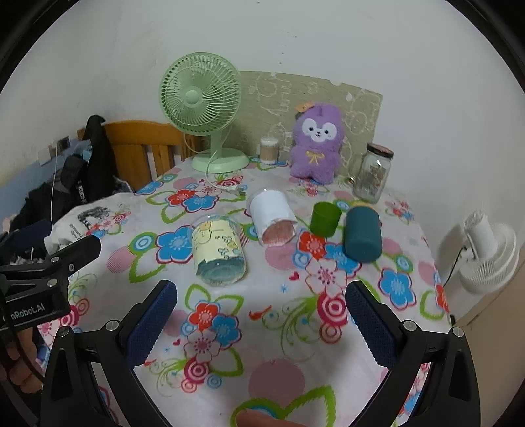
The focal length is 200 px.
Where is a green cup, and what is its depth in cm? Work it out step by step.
Location: (327, 214)
Edges: (322, 237), (328, 202)
Apparent size = sqrt((328 - 322)^2 + (237 - 202)^2) = 36 px
Physical size ≈ 6.4 cm
Distance = focal length * physical size / apparent size = 200 * 6.4 / 36 = 35.6 cm
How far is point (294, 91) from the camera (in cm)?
48.3
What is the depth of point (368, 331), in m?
0.078
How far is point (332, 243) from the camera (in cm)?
33.6
